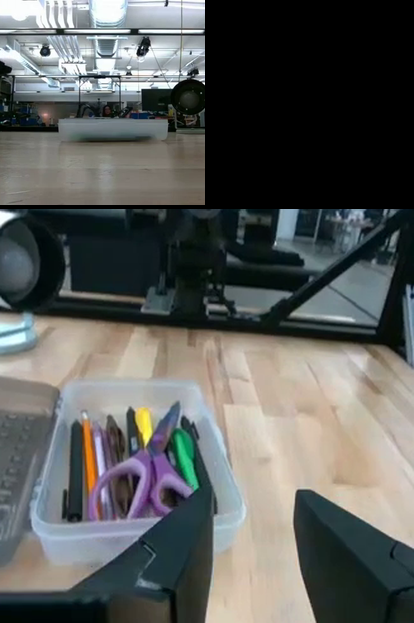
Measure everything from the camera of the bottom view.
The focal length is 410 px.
1. If the end effector travels 0.32 metres straight along where it's pointed, does it stop short of the purple-handled scissors at <141, 474>? Format: JSON
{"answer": false}
2. Is the purple-handled scissors at <141, 474> leftwards compared to the claw? Format: JSON
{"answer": true}
